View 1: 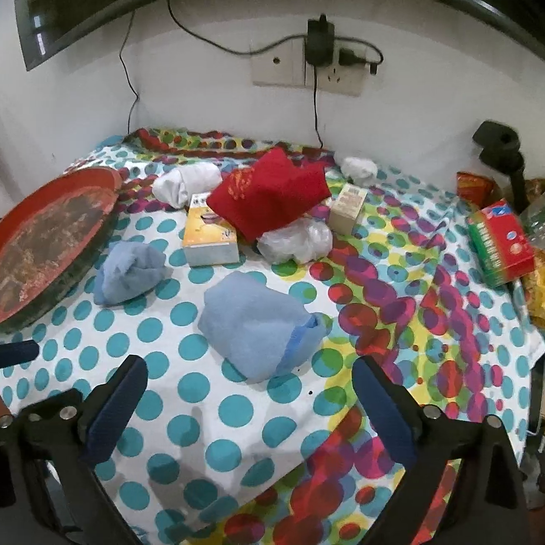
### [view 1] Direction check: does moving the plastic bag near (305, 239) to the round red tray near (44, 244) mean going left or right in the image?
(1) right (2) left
(2) left

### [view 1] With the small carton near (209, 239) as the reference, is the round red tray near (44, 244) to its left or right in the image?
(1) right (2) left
(2) left

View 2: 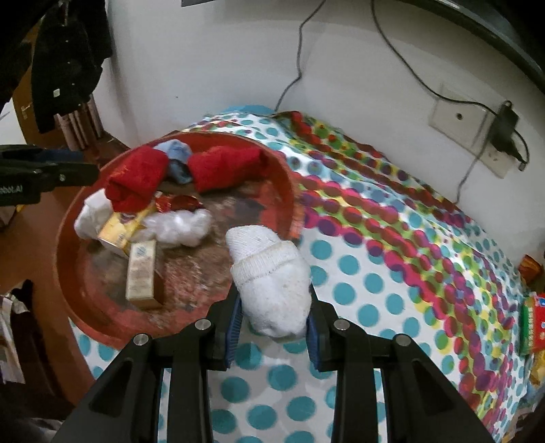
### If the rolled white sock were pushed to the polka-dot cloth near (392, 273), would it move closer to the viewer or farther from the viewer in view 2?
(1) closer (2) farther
(2) farther

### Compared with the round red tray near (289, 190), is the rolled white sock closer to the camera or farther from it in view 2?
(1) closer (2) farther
(1) closer

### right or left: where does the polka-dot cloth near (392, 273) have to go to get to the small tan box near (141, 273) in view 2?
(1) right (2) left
(2) left

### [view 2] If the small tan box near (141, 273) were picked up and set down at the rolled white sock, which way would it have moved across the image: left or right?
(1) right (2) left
(1) right

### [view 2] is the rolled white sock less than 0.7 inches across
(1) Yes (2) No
(2) No

